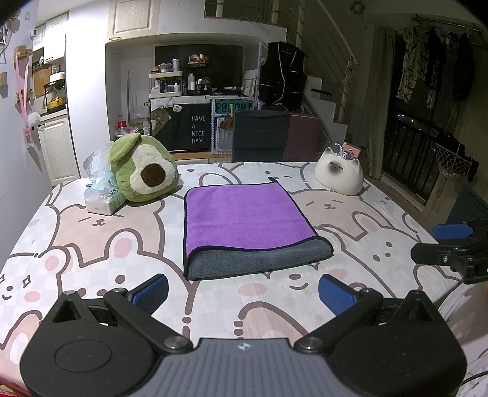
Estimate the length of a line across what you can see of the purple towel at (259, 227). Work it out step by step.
Actual size: about 29.6 cm
Endpoints: (183, 235), (309, 222)
Apparent size = sqrt((309 - 183)^2 + (235 - 222)^2) = 127 px
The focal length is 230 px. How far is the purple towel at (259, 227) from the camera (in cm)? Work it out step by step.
Depth = focal length * actual size / apparent size = 230 * 29.6 / 127 = 53.6 cm
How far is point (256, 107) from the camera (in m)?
2.01
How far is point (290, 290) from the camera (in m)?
0.38
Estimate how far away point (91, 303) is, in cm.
8.1
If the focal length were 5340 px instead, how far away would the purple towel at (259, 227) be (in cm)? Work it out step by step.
Depth = focal length * actual size / apparent size = 5340 * 29.6 / 127 = 1244.6 cm
